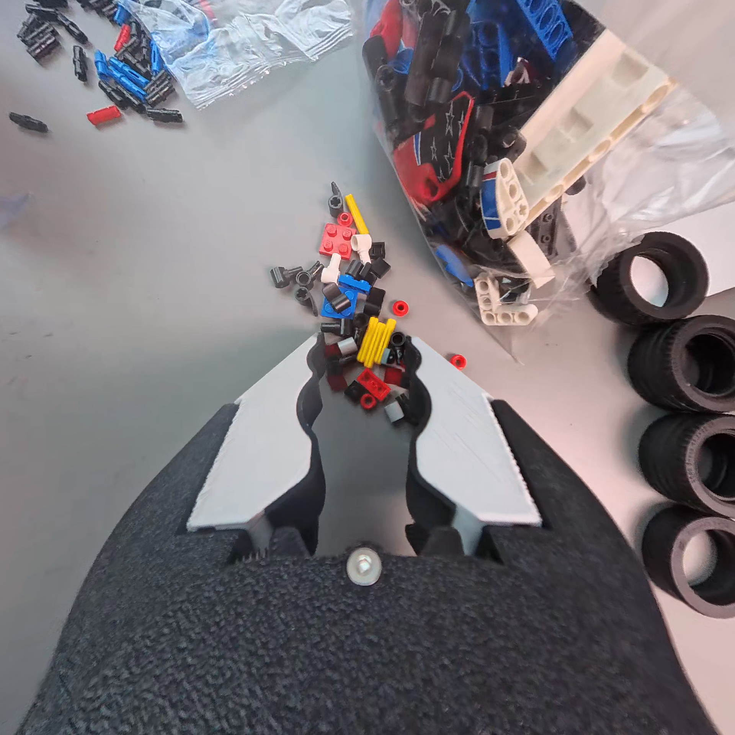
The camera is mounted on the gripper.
<question>Compare the depth of pixel (626, 154) and pixel (640, 374); which is closer to the camera?</question>
<answer>pixel (626, 154)</answer>
<question>In terms of distance from the camera, by what margin does pixel (244, 49) exceed pixel (309, 455)? Round it.</question>
<answer>roughly 9 cm</answer>
<question>what is the distance from camera to pixel (374, 391) minus the distance to pixel (293, 358)
Round it.</question>
<answer>roughly 3 cm</answer>
<question>Does pixel (650, 408) fall at a range of less than 9 cm from the camera? True or false?</question>
<answer>false</answer>
<question>how far between pixel (640, 374) and pixel (626, 154)
Round it.</question>
<answer>roughly 10 cm</answer>
<question>Pixel (293, 358) to pixel (244, 49), how far? Round it.</question>
<answer>roughly 18 cm</answer>
<question>what is distance between pixel (374, 391) and pixel (650, 408)
Round it.</question>
<answer>roughly 14 cm</answer>
